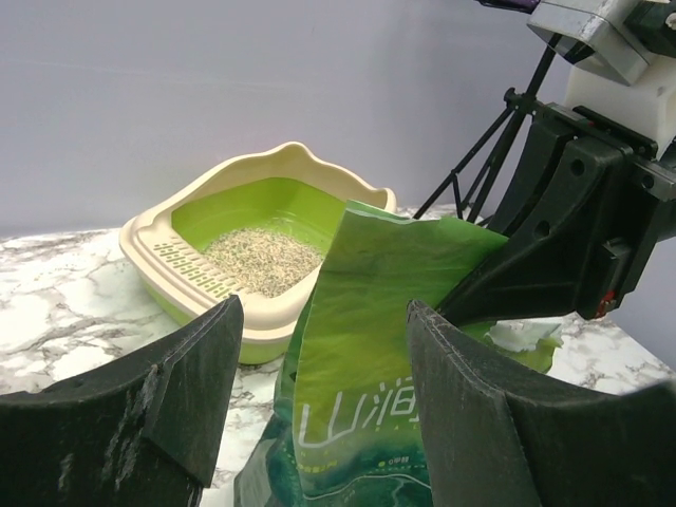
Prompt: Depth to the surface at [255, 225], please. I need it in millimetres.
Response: approx. 719 millimetres

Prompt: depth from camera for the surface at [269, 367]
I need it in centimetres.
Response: approx. 50.8 centimetres

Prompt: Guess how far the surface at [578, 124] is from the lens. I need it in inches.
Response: approx. 7.6 inches

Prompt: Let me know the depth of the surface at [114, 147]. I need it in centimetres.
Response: approx. 58.6 centimetres

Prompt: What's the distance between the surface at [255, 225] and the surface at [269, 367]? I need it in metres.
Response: approx. 0.291 metres

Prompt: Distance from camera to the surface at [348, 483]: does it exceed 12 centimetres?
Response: yes

